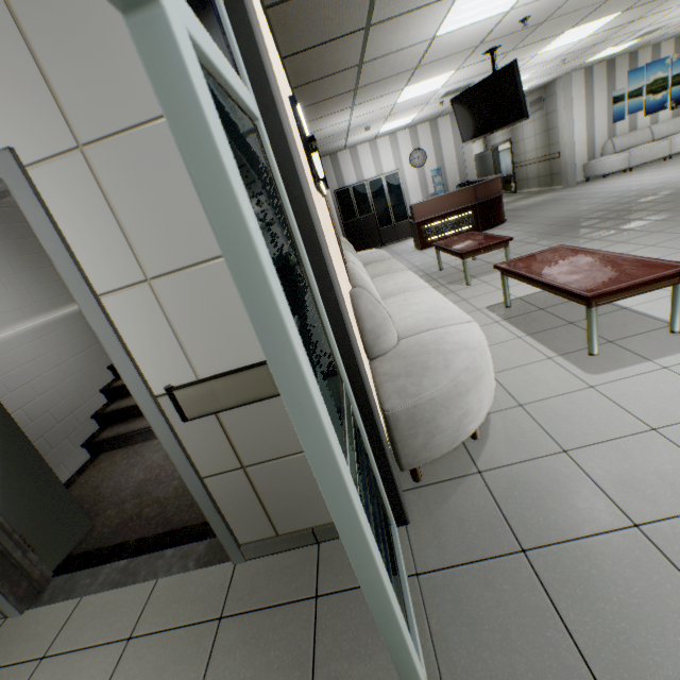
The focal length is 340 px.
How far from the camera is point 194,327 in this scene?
147 centimetres

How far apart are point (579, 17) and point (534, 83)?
5617mm

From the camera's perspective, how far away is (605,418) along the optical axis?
6.95ft

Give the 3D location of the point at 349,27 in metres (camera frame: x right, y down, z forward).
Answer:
(0.09, -3.24, 3.52)

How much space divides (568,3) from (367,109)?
3.47 metres

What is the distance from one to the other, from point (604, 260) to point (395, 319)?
1.95 meters

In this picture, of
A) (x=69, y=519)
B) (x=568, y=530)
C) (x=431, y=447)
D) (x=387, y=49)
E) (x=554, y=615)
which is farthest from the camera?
(x=387, y=49)

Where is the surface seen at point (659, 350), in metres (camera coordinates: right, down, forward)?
(2.40, 0.08, 2.55)

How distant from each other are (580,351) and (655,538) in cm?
171

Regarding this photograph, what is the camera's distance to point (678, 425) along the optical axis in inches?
75.4

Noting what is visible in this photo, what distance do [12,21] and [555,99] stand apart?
14.5 meters

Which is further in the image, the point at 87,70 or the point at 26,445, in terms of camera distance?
the point at 26,445

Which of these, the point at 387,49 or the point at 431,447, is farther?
the point at 387,49

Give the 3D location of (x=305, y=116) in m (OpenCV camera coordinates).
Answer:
(-0.62, -4.01, 6.09)

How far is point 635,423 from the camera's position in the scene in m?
2.01

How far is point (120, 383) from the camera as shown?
4.11 metres

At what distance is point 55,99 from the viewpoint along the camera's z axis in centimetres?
117

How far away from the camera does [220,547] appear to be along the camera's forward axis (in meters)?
2.09

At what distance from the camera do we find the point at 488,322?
3857 mm

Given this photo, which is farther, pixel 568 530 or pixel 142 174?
pixel 568 530

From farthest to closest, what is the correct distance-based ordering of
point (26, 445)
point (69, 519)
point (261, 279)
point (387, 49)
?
point (387, 49)
point (69, 519)
point (26, 445)
point (261, 279)

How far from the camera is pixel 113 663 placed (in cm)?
164

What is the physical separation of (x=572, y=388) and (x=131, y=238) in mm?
2833
